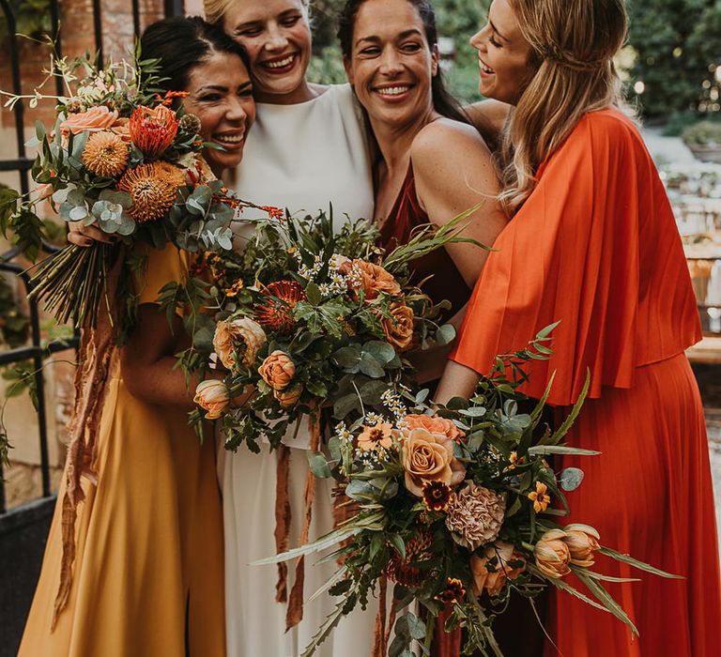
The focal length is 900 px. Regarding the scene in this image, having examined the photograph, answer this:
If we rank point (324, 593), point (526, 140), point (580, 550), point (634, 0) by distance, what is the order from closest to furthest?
1. point (580, 550)
2. point (526, 140)
3. point (324, 593)
4. point (634, 0)

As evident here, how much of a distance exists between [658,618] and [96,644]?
1.50 m

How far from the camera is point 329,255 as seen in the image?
6.70 ft

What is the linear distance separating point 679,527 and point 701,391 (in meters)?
6.81

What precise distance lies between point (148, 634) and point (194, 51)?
164 cm

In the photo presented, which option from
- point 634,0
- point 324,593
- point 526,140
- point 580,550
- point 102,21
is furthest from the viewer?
point 634,0

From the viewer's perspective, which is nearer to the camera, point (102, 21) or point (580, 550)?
point (580, 550)

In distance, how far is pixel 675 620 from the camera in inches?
90.4

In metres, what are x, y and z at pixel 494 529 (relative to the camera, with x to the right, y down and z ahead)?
(0.26, 0.39, 1.74)

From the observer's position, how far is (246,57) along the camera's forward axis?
2.60 meters

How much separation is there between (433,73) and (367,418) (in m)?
1.26

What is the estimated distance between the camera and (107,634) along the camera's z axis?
2.44 m

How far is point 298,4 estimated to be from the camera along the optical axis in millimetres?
2713

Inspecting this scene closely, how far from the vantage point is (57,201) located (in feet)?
6.60

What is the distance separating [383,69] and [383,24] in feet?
0.40

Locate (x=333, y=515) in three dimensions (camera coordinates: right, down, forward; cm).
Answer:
(-7, 50, 241)

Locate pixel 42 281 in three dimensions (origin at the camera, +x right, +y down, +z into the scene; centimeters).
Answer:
(-78, -12, 219)

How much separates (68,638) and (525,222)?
164cm

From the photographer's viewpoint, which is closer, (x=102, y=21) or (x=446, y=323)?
(x=446, y=323)

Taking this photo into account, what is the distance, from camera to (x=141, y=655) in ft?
8.33

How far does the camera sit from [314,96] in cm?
289

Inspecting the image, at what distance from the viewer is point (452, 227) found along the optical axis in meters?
2.06

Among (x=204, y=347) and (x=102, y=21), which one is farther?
(x=102, y=21)
